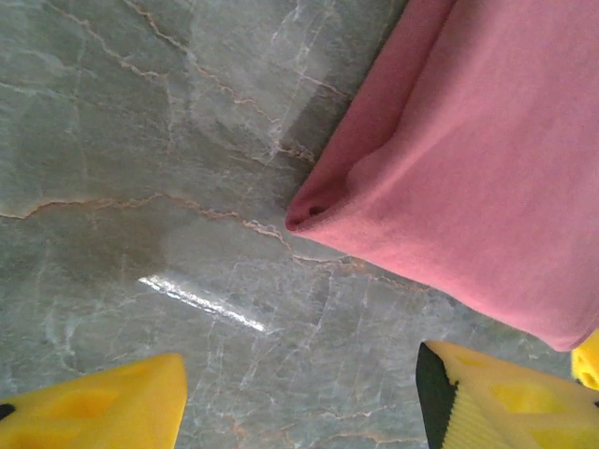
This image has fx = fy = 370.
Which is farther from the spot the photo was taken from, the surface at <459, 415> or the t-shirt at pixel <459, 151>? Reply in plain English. Of the surface at <459, 415> and the t-shirt at pixel <459, 151>, the one farther from the camera is the t-shirt at pixel <459, 151>.
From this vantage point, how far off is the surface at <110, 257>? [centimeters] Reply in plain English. From the lens, the surface at <110, 257> is about 10.6 centimeters away.
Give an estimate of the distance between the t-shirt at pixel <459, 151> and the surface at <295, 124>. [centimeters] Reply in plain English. Measured point to point, the t-shirt at pixel <459, 151> and the surface at <295, 124> are 5.6 centimeters apart.
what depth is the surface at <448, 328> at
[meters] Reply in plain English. The z-distance from the camera to the surface at <448, 328> is 0.187 meters.
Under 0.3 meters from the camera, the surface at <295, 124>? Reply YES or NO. YES
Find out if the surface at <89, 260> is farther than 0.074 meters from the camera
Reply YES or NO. YES
